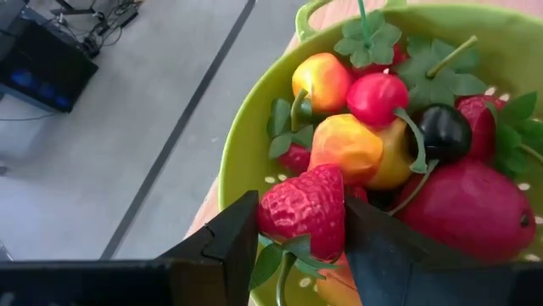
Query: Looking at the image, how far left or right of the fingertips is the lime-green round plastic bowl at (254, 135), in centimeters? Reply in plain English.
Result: Laterally, the lime-green round plastic bowl at (254, 135) lies away from the gripper tips by 2.0 centimeters to the left.
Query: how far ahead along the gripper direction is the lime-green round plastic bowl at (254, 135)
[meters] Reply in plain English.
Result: Depth-wise, along the approach, the lime-green round plastic bowl at (254, 135) lies in front of the fingers by 0.040 meters.
